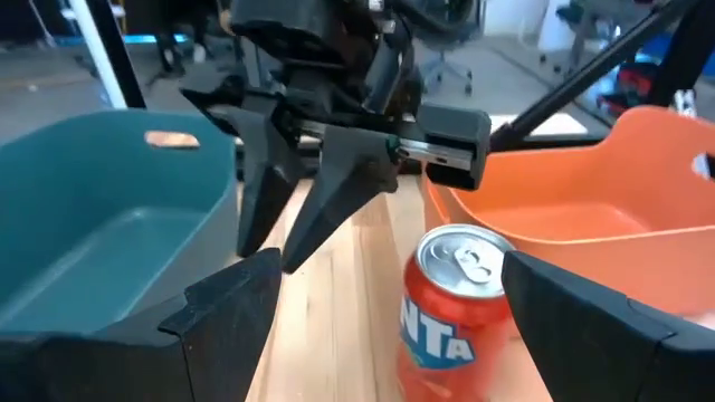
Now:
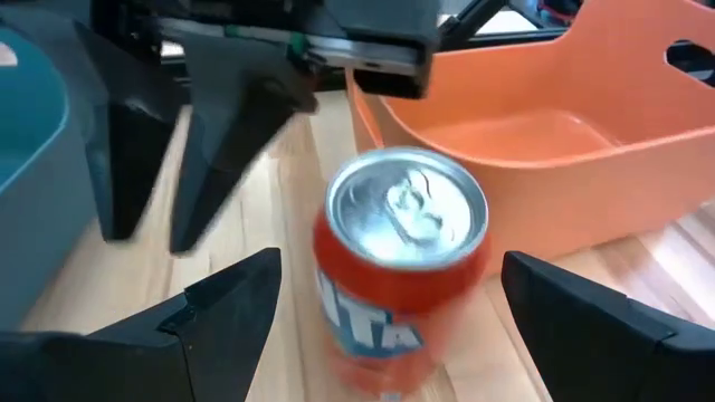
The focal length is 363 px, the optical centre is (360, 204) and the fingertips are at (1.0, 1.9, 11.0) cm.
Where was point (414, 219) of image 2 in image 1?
[472, 269]
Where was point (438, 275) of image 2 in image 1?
[487, 304]
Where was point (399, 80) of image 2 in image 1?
[459, 173]
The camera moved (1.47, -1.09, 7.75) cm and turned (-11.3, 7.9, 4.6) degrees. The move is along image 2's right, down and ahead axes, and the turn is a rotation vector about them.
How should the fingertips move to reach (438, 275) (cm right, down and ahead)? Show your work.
Match in image 1: (487, 304)
Lens distortion: small
Without the rotation = (487, 304) rotated by (11.3, -7.9, -4.6) degrees = (434, 220)
Disparity in y = 220 - 275 = -55 px
Pixels from centre = 220 - 204 = 16 px
Depth = (focal length * move down - pixels from centre * move ahead) / disparity = (363 * (-1.09) - 16 * 7.75) / (-55) = (-395.67 - 124) / (-55) = -519.67 / (-55) = 9.4 cm
Right of the camera = (x - centre x) * depth / focal length = (438 - 360) * 9.4 / 363 = 2.0 cm
Down from the camera = (y - centre y) * depth / focal length = (275 - 204) * 9.4 / 363 = 1.8 cm
From the fingertips = (right, down, depth) - fingertips = (2.0, 1.8, 9.4) - (1.0, 1.9, 11.0) = (1.0, -0.1, -1.6) cm
Between the fingers? yes
